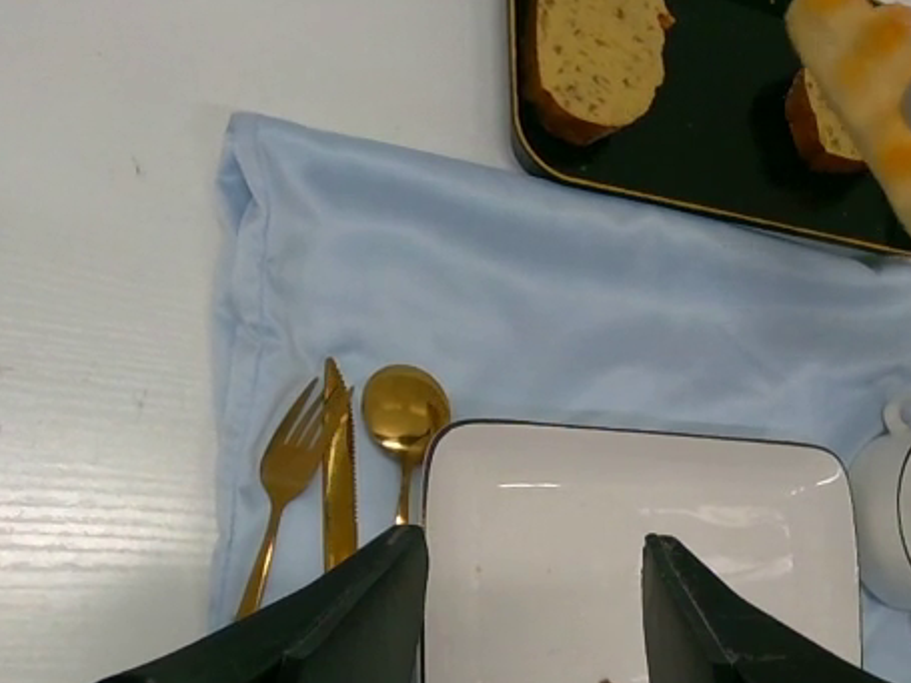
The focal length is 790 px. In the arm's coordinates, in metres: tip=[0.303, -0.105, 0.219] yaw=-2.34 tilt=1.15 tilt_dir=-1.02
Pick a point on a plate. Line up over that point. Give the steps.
Plate: pixel (541, 513)
Going straight down, the gripper lands at: (310, 586)
Error right in the picture ≈ 0.099 m
Error up in the picture ≈ 0.036 m
Picture right, in the arm's axes = (cos(yaw), sin(yaw)) = (cos(-2.34), sin(-2.34)) = (-0.696, -0.718)
Picture up, in the arm's axes = (-sin(yaw), cos(yaw)) = (0.718, -0.696)
Move = error right · picture right + error up · picture up = 0.099 · (-0.696, -0.718) + 0.036 · (0.718, -0.696) = (-0.043, -0.096) m
Target = tip + move = (0.303, -0.105) + (-0.043, -0.096) = (0.260, -0.201) m
Distance to move = √((-0.043)² + (-0.096)²) = 0.105 m
Lined up before moving (within 0.02 m)? 0.105 ≥ 0.02, so no
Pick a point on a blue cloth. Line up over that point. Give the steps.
Blue cloth: pixel (557, 303)
Going straight down, the gripper lands at: (310, 586)
Error right in the picture ≈ 0.108 m
Error up in the picture ≈ 0.142 m
Picture right, in the arm's axes = (cos(yaw), sin(yaw)) = (cos(-2.34), sin(-2.34)) = (-0.696, -0.718)
Picture up, in the arm's axes = (-sin(yaw), cos(yaw)) = (0.718, -0.696)
Move = error right · picture right + error up · picture up = 0.108 · (-0.696, -0.718) + 0.142 · (0.718, -0.696) = (0.027, -0.176) m
Target = tip + move = (0.303, -0.105) + (0.027, -0.176) = (0.330, -0.281) m
Distance to move = √(0.027² + (-0.176)²) = 0.178 m
Lined up before moving (within 0.02 m)? 0.178 ≥ 0.02, so no
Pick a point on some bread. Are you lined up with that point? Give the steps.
Bread: pixel (597, 27)
Going straight down, the gripper lands at: (310, 586)
Error right in the picture ≈ 0.115 m
Error up in the picture ≈ 0.287 m
Picture right, in the arm's axes = (cos(yaw), sin(yaw)) = (cos(-2.34), sin(-2.34)) = (-0.696, -0.718)
Picture up, in the arm's axes = (-sin(yaw), cos(yaw)) = (0.718, -0.696)
Move = error right · picture right + error up · picture up = 0.115 · (-0.696, -0.718) + 0.287 · (0.718, -0.696) = (0.126, -0.282) m
Target = tip + move = (0.303, -0.105) + (0.126, -0.282) = (0.429, -0.387) m
Distance to move = √(0.126² + (-0.282)²) = 0.309 m
Lined up (within 0.02 m)? 0.309 ≥ 0.02, so no
